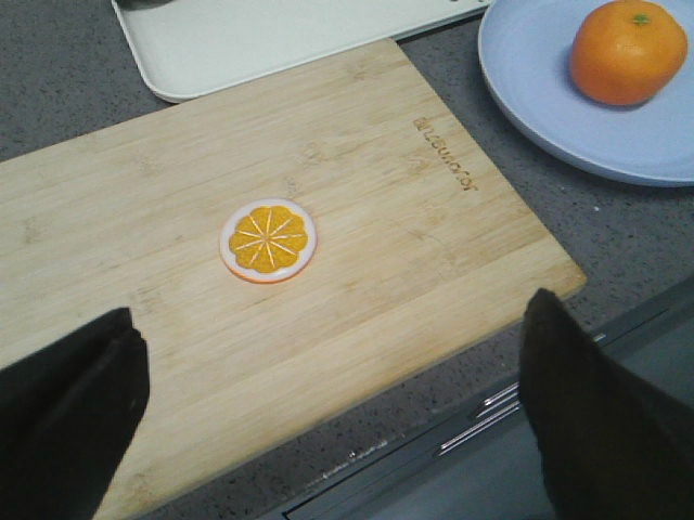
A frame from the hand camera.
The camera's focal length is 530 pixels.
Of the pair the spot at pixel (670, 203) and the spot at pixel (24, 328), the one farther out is the spot at pixel (670, 203).
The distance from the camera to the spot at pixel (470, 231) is 326 mm.
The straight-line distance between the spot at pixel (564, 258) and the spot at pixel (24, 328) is 304 mm.
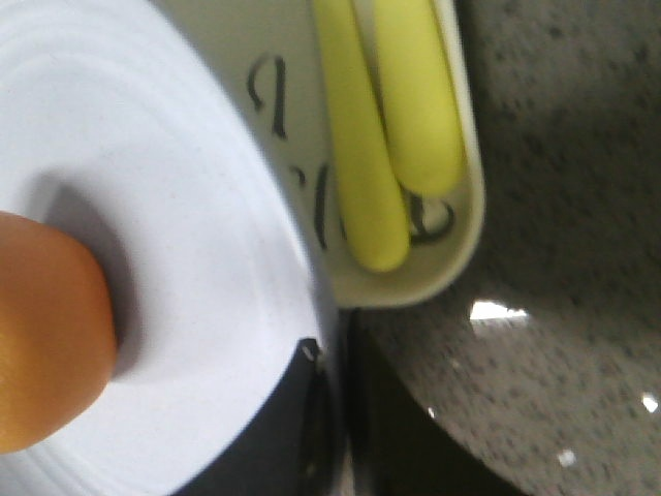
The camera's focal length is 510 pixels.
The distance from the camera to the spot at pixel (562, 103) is 141 mm.
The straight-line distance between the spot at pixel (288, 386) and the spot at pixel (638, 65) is 120 mm.
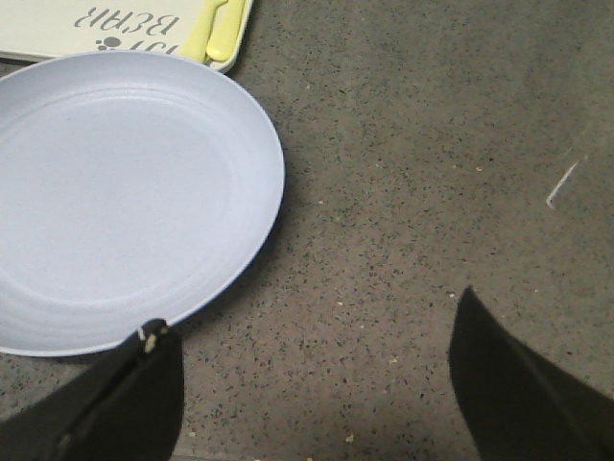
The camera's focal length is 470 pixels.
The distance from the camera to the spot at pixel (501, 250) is 306 mm.
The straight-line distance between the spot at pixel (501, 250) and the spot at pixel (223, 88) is 217 mm.
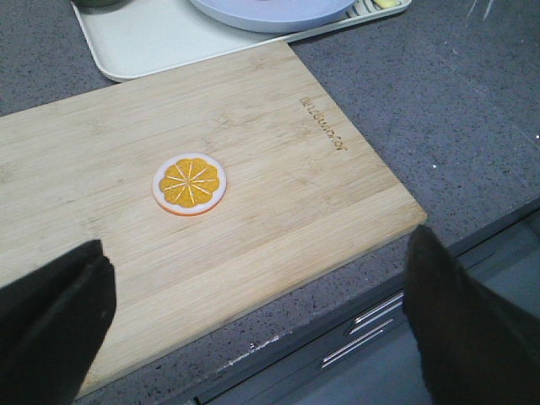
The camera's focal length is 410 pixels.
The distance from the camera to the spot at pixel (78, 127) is 351 mm.
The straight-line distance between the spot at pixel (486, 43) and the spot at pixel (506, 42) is 25 mm.
